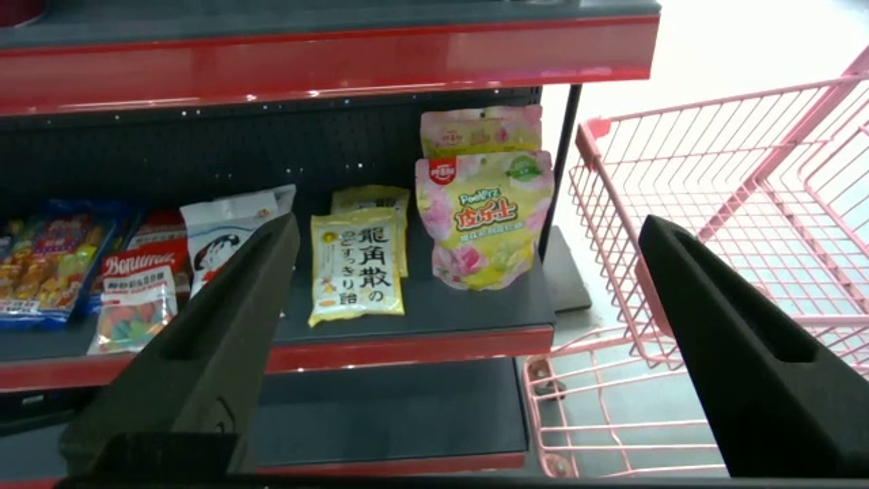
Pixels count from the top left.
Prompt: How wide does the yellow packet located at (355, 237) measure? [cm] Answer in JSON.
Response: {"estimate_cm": 12.0}

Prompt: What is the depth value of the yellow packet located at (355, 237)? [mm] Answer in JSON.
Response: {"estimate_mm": 673}

